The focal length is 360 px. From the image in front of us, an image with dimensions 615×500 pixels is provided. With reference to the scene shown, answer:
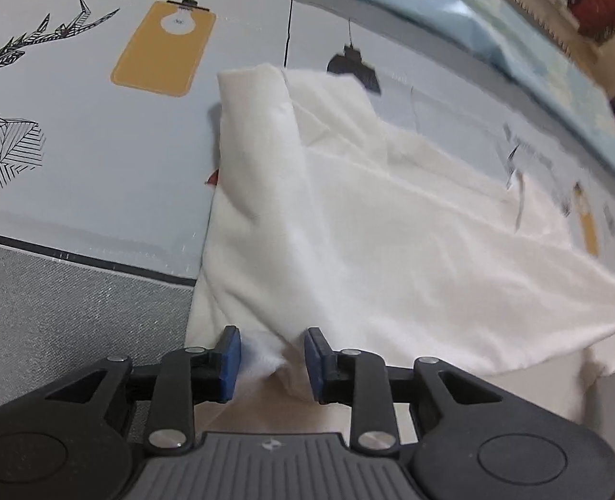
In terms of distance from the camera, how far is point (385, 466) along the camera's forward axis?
0.178 feet

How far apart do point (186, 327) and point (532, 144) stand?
1.682ft

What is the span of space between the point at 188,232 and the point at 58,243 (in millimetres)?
77

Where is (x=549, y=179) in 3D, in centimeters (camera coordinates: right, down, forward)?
(35.3, -10.0, 42.3)

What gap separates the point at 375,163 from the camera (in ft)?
0.799

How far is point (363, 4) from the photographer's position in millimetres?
377

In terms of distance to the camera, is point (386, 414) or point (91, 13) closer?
point (386, 414)

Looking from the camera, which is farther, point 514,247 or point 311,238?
point 514,247

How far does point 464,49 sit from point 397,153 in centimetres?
32.2

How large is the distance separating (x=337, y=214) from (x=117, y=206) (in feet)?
0.425

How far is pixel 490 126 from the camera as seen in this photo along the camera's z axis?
0.389 m

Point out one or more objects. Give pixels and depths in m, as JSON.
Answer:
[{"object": "printed bed sheet", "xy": [69, 121], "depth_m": 0.183}, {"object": "white garment", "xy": [380, 217], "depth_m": 0.225}]

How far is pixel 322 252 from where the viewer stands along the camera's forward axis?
19.0 centimetres

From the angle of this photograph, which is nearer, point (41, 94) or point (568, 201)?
point (41, 94)

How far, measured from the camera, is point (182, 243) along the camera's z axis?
193 mm

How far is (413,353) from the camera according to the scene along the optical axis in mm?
202

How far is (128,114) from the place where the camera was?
20.3 cm

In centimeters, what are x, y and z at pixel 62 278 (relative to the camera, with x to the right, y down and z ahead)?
(-13.0, 1.5, 15.8)
